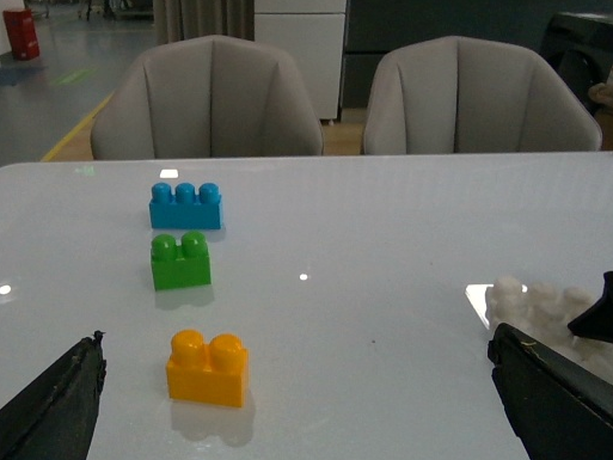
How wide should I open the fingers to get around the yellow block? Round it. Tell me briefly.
Probably around 7 centimeters.
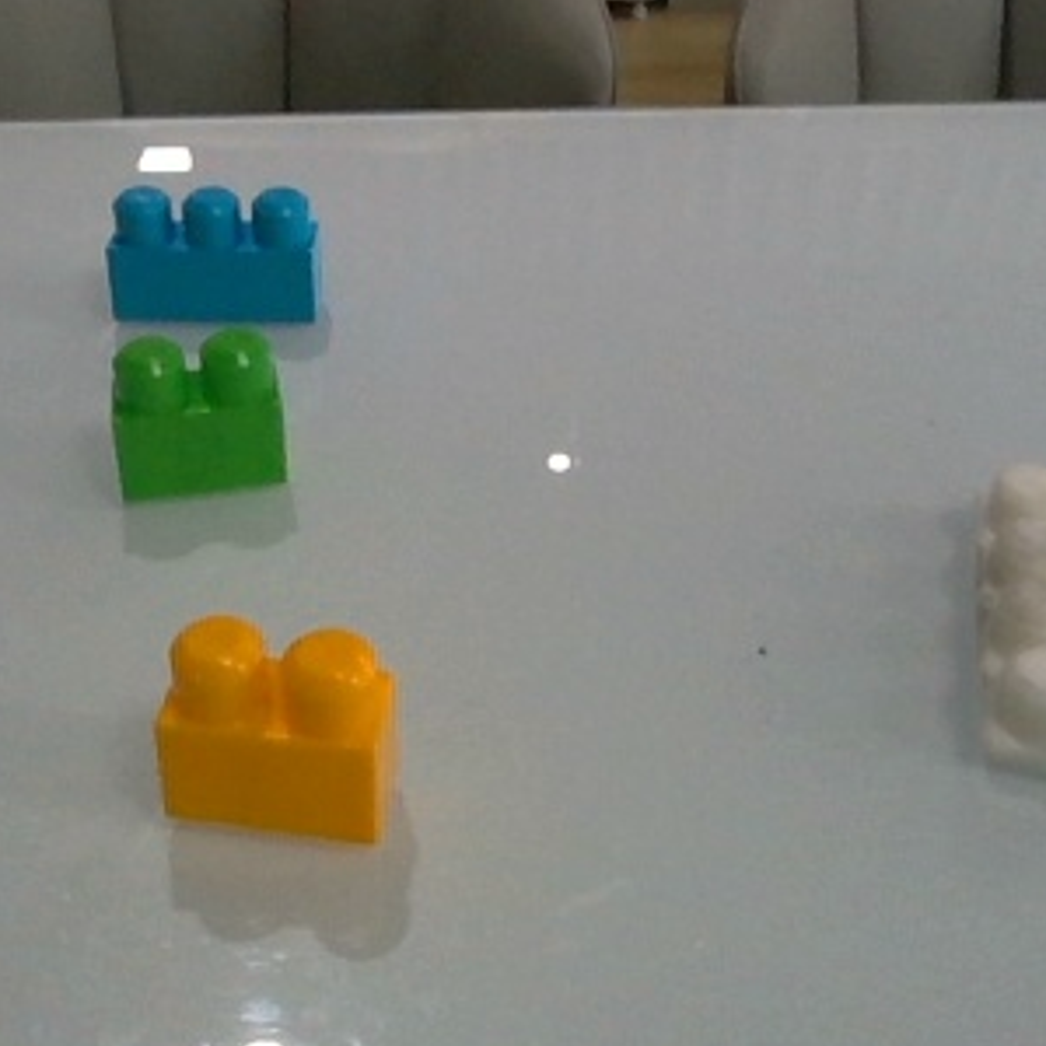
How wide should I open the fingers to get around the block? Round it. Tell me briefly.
Probably around 7 centimeters.
